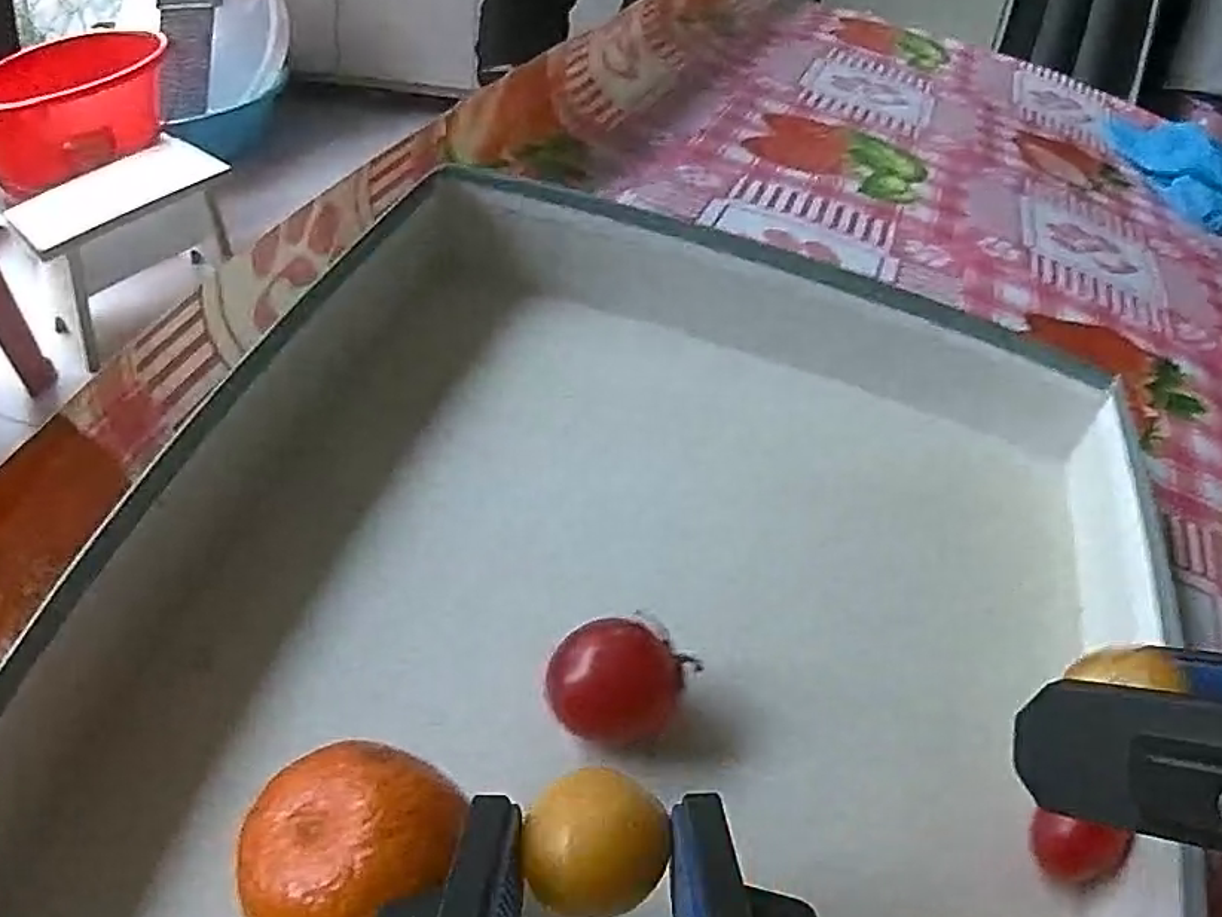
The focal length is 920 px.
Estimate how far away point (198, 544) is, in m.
0.178
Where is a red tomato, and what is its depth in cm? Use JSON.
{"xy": [617, 674], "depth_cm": 15.9}
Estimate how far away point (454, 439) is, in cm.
22.1
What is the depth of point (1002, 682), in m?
0.195
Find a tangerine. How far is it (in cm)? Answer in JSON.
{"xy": [353, 828], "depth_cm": 12.1}
